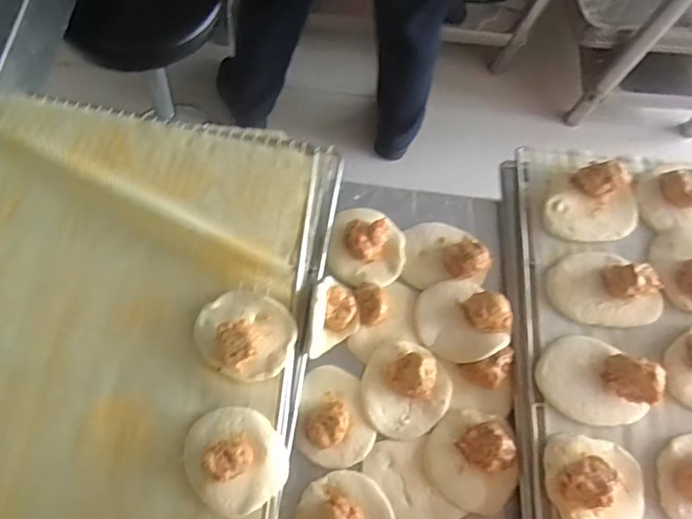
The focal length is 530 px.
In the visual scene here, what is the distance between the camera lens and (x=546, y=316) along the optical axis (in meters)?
0.589

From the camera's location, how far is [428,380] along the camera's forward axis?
0.537 meters

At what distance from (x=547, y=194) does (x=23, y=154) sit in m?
0.582

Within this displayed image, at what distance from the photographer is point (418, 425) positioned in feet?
1.793

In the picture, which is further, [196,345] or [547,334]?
[547,334]

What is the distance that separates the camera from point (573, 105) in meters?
1.691

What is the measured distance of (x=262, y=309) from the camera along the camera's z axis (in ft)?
1.679

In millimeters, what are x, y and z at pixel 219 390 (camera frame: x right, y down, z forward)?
(-121, 124, 482)

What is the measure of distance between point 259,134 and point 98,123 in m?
0.183

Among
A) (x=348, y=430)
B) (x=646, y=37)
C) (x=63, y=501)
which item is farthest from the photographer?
(x=646, y=37)

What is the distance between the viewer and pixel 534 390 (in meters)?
0.558

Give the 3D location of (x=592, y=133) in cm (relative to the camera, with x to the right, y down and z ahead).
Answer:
(74.0, -39.2, 184.8)

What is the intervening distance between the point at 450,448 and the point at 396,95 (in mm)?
1005

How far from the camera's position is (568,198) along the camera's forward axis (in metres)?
0.643

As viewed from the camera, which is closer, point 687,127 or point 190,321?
point 190,321

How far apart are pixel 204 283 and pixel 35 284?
0.173 m

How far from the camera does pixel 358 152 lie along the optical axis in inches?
70.18

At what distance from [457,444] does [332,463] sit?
0.401ft

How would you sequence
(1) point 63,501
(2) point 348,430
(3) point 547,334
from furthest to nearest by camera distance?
(3) point 547,334, (2) point 348,430, (1) point 63,501

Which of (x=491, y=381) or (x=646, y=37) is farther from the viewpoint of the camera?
(x=646, y=37)

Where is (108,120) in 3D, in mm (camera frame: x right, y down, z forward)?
(-272, -160, 568)

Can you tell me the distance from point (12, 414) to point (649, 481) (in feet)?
1.938

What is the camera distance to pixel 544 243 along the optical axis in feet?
2.057
